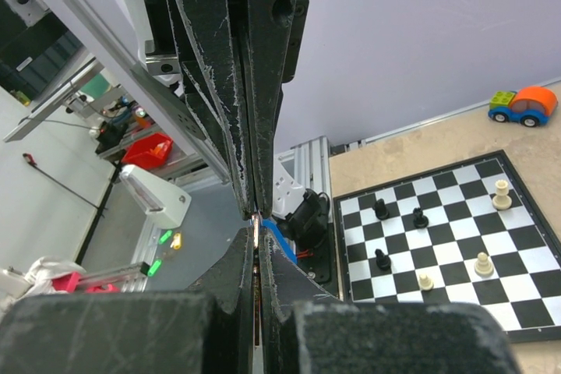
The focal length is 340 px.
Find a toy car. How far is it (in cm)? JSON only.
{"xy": [525, 107], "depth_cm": 60.5}
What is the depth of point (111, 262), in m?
2.371
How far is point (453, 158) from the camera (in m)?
0.655
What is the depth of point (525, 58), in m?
0.668
